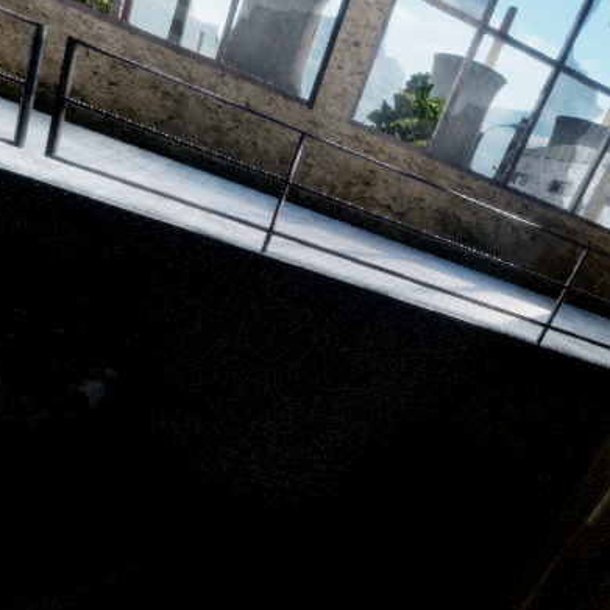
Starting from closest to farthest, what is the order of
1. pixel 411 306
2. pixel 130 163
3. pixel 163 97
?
pixel 411 306 < pixel 130 163 < pixel 163 97

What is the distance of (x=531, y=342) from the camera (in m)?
3.06

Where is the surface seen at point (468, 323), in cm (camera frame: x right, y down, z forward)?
(101, 11, 297)

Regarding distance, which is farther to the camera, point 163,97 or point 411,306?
point 163,97

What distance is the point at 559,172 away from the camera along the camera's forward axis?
1526 inches

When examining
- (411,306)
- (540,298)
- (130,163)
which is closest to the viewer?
(411,306)

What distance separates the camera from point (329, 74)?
4.73 meters

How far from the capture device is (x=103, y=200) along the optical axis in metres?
2.57

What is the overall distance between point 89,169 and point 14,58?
9.31 feet

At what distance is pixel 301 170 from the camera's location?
5.01 m

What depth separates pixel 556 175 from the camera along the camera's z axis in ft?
128

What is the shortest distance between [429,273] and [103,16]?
3598 millimetres

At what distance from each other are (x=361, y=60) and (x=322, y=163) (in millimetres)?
1008

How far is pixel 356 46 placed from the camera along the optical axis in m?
4.66

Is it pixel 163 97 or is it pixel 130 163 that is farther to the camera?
pixel 163 97

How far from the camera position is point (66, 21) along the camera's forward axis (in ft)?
14.5

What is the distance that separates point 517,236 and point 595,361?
254 centimetres

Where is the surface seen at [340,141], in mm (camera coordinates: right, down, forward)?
(375, -1621, 4945)

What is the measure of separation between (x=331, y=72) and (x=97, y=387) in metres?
3.79

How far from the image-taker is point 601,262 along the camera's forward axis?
5.66 metres

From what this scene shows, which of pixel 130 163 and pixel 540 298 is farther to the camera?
pixel 540 298

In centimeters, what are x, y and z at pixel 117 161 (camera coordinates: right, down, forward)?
(-134, -104, 375)

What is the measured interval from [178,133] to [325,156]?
1.41 m
